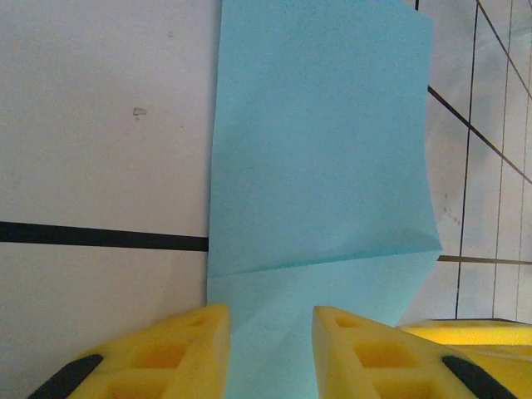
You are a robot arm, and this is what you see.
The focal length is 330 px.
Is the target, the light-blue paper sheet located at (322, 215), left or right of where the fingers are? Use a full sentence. To reach the light-blue paper sheet located at (322, 215), the hand has to go right.
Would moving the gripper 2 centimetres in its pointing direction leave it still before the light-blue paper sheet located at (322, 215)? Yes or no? Yes
